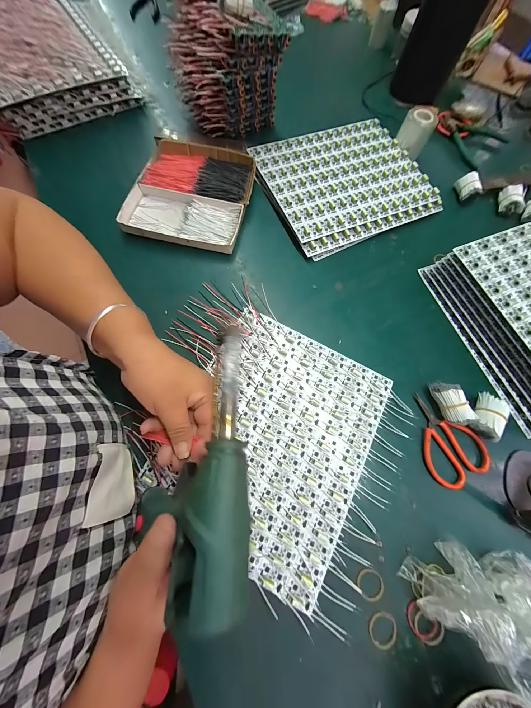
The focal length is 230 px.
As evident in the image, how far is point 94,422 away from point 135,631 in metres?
0.142

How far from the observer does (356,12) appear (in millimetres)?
623

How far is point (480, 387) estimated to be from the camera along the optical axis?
1.078 ft

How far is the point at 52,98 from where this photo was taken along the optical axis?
0.407 meters

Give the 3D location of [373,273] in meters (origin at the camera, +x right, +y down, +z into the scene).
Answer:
(0.180, -0.135, 0.377)

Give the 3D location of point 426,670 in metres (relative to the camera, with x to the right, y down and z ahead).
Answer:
(0.164, 0.323, 0.231)

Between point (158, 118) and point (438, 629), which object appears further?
point (158, 118)

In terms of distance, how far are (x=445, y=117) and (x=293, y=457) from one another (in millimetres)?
768

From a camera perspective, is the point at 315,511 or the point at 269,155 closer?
the point at 315,511

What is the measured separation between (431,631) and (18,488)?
404 millimetres

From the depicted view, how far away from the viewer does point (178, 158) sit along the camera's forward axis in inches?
16.62

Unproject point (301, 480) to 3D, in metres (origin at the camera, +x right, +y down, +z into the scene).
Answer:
(0.044, 0.157, 0.280)

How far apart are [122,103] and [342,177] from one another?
18.80 inches

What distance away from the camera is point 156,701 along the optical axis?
1.542 feet

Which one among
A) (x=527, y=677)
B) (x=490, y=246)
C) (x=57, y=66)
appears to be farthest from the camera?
(x=57, y=66)

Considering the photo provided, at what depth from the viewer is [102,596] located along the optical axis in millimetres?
161

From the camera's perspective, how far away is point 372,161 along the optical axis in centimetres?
42.2

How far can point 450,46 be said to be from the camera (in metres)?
0.447

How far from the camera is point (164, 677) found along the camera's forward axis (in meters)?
0.488

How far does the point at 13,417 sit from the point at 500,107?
98.3cm

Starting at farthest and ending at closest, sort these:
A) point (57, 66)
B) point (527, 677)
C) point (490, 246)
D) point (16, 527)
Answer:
1. point (57, 66)
2. point (490, 246)
3. point (527, 677)
4. point (16, 527)

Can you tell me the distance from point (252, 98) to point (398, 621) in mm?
782

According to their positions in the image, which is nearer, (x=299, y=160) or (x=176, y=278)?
(x=176, y=278)
